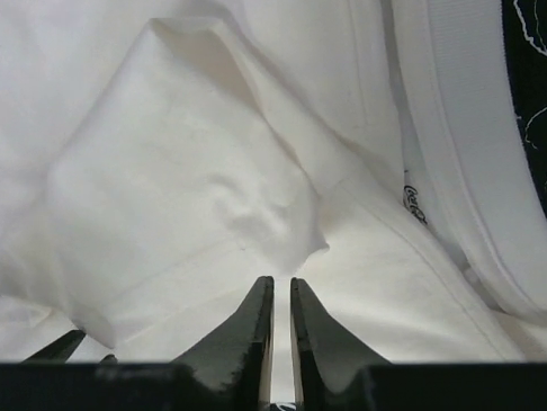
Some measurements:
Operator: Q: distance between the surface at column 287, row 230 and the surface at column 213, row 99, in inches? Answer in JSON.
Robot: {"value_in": 2.2}
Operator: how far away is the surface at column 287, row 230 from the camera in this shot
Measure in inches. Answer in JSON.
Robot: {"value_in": 6.9}
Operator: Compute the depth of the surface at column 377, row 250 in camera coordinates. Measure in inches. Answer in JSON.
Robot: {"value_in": 7.0}
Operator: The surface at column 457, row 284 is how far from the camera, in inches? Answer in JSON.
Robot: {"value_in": 6.6}
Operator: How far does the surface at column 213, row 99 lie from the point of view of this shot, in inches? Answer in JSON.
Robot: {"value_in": 6.3}
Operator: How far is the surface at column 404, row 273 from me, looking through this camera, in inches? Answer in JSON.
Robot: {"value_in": 7.0}
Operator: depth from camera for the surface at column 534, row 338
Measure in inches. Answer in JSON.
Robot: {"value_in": 6.6}
